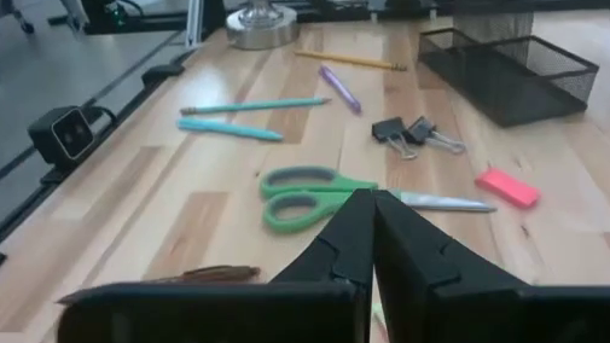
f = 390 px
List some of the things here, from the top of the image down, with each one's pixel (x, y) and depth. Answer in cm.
- silver lamp base: [240, 36], 64.9 cm
- purple pen: [326, 74], 53.7 cm
- black mesh tray: [513, 81], 40.9 cm
- light blue pen: [183, 123], 46.1 cm
- black binder clip: [391, 131], 40.5 cm
- black binder clip: [422, 132], 39.7 cm
- small black camera: [63, 135], 39.1 cm
- green scissors: [324, 190], 34.4 cm
- pink eraser: [520, 195], 31.4 cm

